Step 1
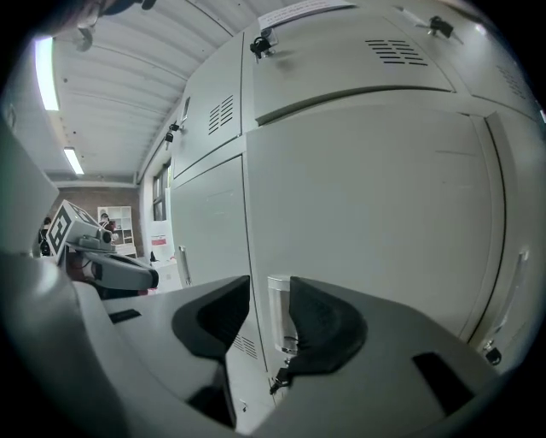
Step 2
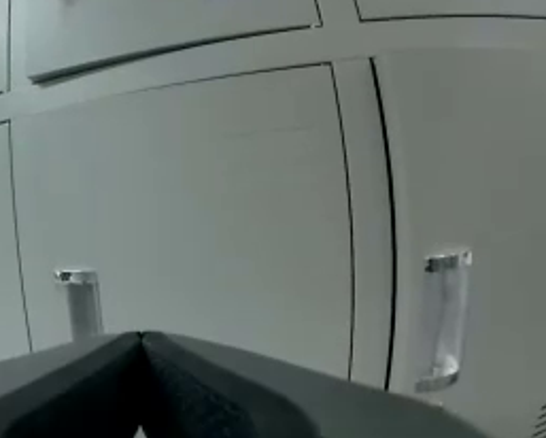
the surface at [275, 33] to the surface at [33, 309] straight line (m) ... 0.330
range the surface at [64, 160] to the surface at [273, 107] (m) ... 0.181
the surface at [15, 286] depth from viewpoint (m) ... 0.240
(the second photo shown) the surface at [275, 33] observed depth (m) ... 0.235
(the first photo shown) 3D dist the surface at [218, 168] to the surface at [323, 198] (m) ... 0.167
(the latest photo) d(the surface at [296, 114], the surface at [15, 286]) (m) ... 0.299
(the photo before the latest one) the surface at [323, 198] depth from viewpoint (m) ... 0.118
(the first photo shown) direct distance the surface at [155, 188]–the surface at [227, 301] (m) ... 3.896
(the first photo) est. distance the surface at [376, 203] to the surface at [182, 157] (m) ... 0.388
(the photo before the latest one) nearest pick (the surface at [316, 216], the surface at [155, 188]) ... surface at [316, 216]
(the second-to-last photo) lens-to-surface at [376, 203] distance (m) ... 0.094
